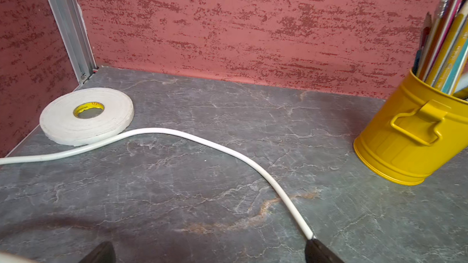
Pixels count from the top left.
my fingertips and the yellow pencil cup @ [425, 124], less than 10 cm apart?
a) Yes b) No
b) No
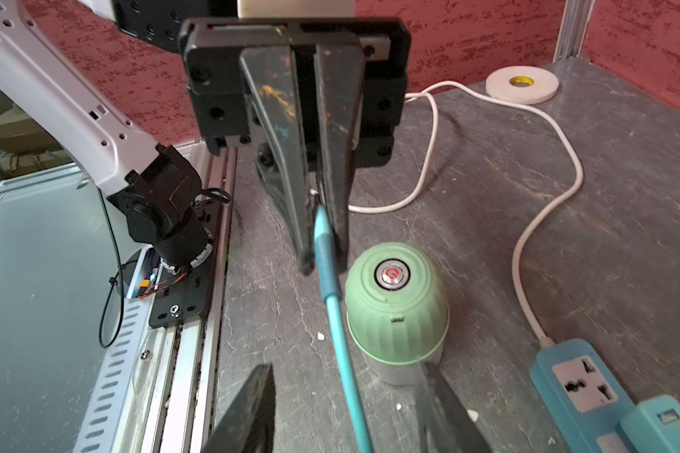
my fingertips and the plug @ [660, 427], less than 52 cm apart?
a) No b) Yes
b) Yes
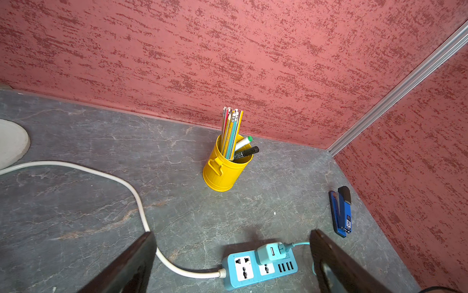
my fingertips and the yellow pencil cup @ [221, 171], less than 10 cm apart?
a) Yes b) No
b) No
